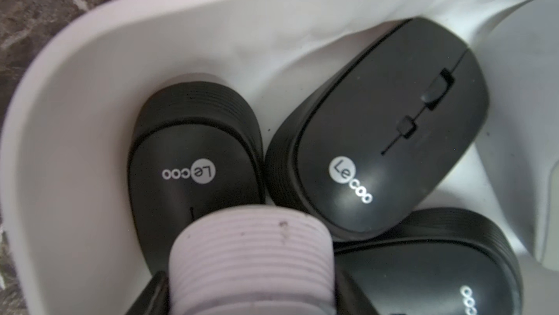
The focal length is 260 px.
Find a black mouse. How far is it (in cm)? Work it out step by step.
Location: (363, 150)
Opposite edges: (328, 80), (434, 187)
Size in the image = sqrt((434 - 328)**2 + (187 - 80)**2) = 151 px
Physical size ~ 5.5 cm
Distance = focal length * physical size / size in the image = 260 * 5.5 / 151 = 9.5 cm
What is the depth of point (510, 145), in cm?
10.3
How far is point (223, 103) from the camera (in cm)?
10.4
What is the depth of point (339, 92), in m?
0.099
